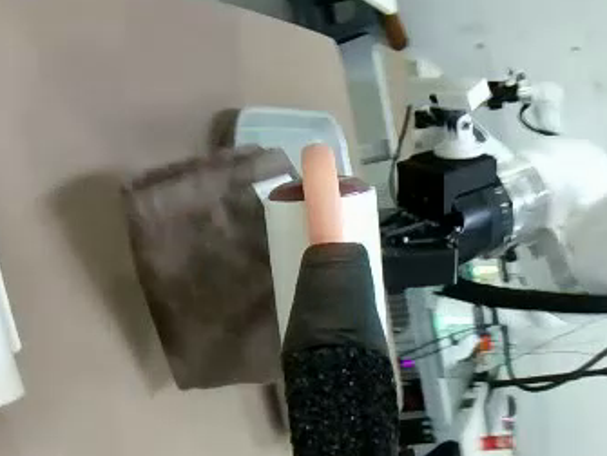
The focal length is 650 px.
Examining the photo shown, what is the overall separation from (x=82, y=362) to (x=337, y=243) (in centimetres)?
31.1

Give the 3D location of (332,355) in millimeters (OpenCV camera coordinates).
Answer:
(5, 20, 101)

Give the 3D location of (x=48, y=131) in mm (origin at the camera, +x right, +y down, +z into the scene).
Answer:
(-171, -69, 416)

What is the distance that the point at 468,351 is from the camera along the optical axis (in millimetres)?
2076

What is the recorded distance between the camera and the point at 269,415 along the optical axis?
2.051 ft

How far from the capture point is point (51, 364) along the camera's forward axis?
0.385 metres

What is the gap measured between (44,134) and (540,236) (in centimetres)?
38.1

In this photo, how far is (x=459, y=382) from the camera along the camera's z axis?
2.152 m

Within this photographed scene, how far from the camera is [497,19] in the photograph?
3.442m

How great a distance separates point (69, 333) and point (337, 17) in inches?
131.50

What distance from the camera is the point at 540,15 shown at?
10.941 feet

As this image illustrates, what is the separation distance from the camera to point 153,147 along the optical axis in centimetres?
52.5

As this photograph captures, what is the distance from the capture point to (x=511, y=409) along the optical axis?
9.128ft

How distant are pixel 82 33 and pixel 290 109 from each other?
1.030 feet

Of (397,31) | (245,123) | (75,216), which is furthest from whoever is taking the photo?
(397,31)

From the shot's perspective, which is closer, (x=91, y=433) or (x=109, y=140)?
(x=91, y=433)

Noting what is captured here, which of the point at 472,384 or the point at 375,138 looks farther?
the point at 472,384

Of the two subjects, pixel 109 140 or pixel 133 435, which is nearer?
pixel 133 435

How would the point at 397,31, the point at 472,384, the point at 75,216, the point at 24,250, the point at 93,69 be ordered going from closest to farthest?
the point at 24,250
the point at 75,216
the point at 93,69
the point at 472,384
the point at 397,31

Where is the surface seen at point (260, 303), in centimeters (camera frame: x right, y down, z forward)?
(-2.7, 4.6, 40.4)

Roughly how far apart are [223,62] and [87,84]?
0.220 m

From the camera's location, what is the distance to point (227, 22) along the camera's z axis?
2.238ft

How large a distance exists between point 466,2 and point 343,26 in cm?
71.1
